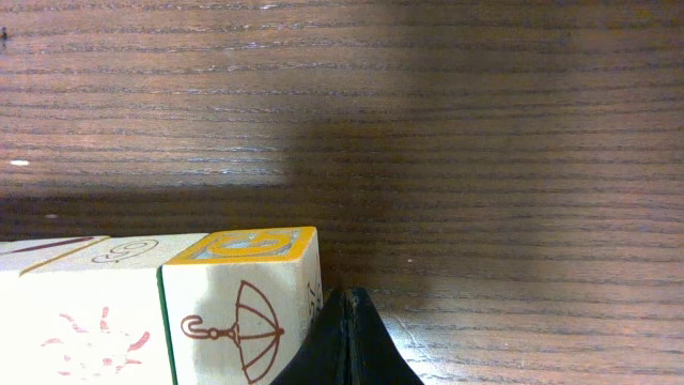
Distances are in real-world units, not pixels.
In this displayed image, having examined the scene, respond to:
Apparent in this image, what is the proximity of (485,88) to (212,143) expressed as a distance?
2.98 inches

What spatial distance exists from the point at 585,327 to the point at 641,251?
1.02 inches

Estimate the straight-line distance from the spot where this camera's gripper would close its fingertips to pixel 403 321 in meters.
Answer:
0.020

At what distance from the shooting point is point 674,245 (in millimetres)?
93

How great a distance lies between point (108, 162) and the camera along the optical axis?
9.9 centimetres

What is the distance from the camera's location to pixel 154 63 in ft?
0.312

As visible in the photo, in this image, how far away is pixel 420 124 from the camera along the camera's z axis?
0.093 meters

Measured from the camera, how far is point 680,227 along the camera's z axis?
0.092 m

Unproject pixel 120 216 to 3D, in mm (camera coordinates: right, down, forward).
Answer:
(-64, 7, 101)

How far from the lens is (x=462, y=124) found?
0.092 m

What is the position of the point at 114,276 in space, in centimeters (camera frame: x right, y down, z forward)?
(-4.6, 1.7, 7.0)

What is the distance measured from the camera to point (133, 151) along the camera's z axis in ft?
0.322

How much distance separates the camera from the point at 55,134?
9.9cm

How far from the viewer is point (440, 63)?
0.091 meters

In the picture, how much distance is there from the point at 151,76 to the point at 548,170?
0.366ft

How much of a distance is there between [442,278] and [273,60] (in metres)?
0.076

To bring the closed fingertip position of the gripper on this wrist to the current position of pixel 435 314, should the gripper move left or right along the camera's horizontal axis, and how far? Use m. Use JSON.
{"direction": "right", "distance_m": 0.028}

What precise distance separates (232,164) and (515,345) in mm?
96

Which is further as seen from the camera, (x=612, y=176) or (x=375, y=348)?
(x=612, y=176)

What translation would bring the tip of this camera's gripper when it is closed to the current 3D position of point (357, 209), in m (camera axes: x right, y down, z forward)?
(0.005, -0.030, 0.002)

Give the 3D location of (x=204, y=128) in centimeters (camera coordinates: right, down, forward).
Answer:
(-3.7, -1.7, 9.6)

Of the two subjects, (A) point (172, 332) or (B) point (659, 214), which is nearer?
(A) point (172, 332)

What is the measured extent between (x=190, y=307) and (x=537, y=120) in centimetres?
9.5

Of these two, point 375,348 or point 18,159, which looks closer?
point 375,348
